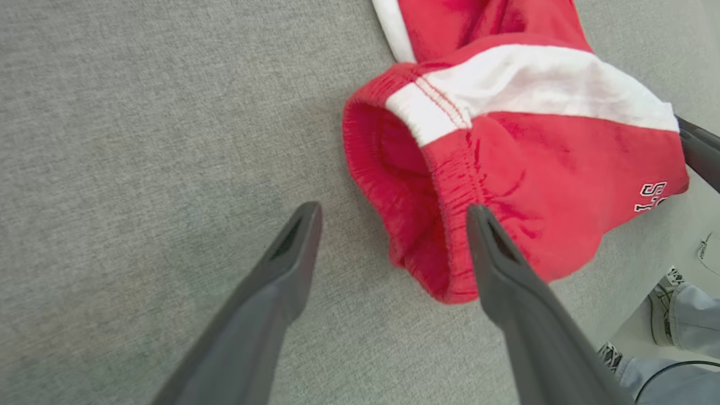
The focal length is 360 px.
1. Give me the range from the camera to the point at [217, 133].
around 144 millimetres
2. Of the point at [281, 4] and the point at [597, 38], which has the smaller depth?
the point at [281, 4]
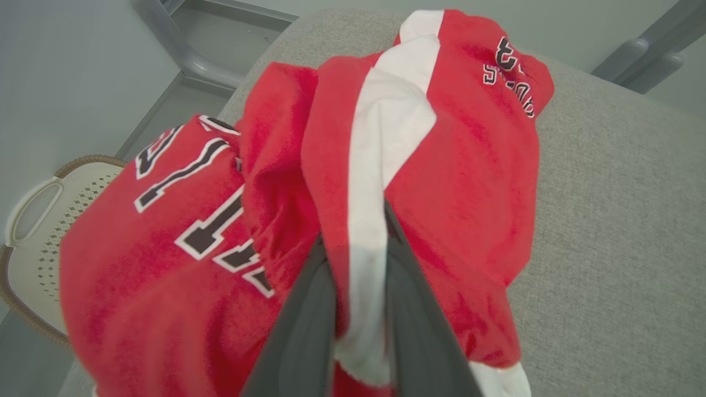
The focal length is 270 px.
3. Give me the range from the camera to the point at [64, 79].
around 370 millimetres
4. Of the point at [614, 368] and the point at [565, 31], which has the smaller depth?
the point at [614, 368]
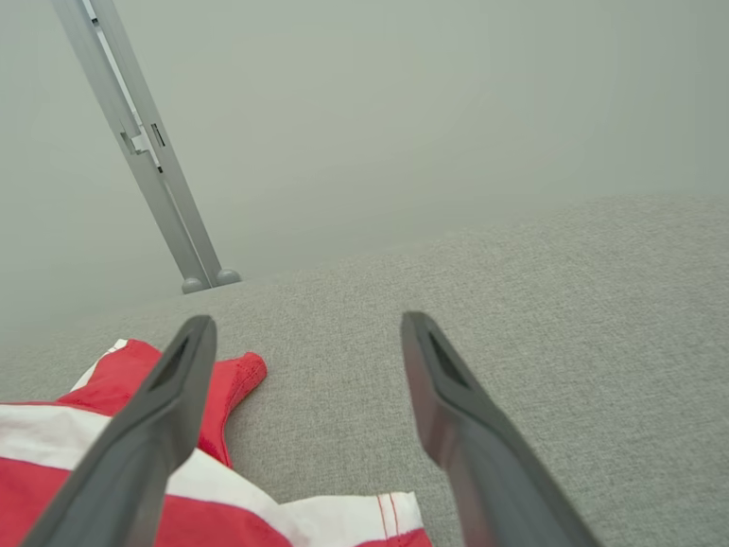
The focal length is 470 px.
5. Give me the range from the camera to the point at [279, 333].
around 360 millimetres
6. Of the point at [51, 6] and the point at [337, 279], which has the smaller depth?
the point at [337, 279]
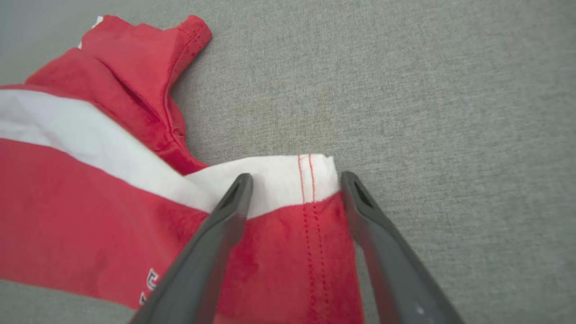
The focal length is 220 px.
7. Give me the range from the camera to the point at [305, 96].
around 133 millimetres
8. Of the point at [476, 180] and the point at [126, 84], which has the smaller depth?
the point at [476, 180]
